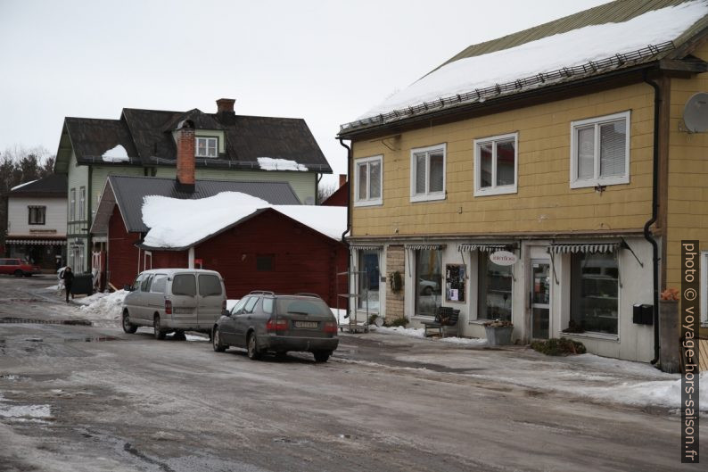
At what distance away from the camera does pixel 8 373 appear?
55.5ft

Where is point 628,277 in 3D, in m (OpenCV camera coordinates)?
(5.81, 0.87, 20.55)

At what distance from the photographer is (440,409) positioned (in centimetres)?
1323

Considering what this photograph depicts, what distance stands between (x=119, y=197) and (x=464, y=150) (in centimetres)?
2550

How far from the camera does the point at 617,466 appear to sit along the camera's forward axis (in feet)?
31.0

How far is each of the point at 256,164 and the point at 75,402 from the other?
52.8 meters

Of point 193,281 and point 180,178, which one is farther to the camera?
point 180,178

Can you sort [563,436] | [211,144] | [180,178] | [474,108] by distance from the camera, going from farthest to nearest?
1. [211,144]
2. [180,178]
3. [474,108]
4. [563,436]

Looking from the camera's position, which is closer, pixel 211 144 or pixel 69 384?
pixel 69 384

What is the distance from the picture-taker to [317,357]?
69.1 feet

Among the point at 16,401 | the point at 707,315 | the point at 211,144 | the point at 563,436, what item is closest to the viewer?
the point at 563,436

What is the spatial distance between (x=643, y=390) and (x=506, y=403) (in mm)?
2747

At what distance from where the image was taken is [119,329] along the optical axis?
30.6 m

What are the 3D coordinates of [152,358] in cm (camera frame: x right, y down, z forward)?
(-422, 255, 2027)

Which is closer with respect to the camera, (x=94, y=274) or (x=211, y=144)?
(x=94, y=274)

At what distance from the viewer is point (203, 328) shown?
87.7 feet

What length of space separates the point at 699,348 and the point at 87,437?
12.4 metres

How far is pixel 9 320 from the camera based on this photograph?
32250 mm

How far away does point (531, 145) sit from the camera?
2372 centimetres

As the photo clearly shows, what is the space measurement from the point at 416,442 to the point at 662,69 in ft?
38.7

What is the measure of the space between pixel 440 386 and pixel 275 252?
26.1m

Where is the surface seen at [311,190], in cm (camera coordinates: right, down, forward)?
(-295, -317, 6750)

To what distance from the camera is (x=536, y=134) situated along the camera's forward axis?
2350 cm
